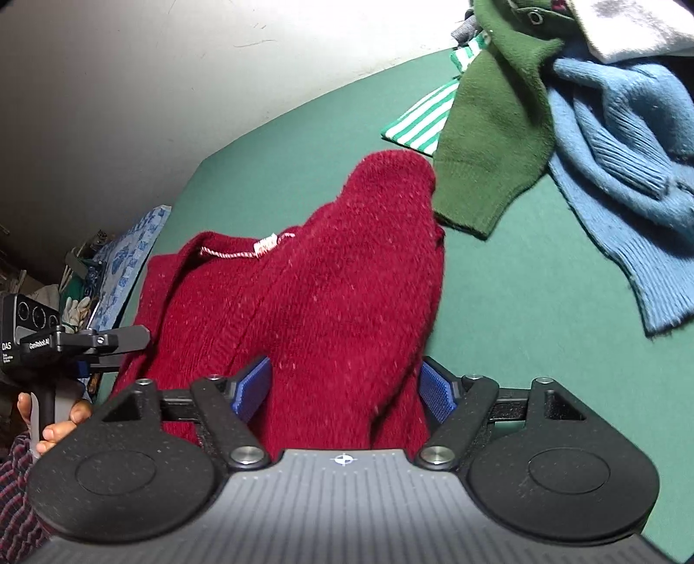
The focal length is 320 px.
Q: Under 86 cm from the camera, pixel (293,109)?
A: Yep
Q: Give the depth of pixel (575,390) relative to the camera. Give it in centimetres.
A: Roughly 11.6 cm from the viewpoint.
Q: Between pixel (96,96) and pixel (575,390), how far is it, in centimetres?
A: roughly 81.7 cm
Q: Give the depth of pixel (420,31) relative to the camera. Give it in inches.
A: The depth is 13.0 in.
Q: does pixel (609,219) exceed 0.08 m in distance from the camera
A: Yep
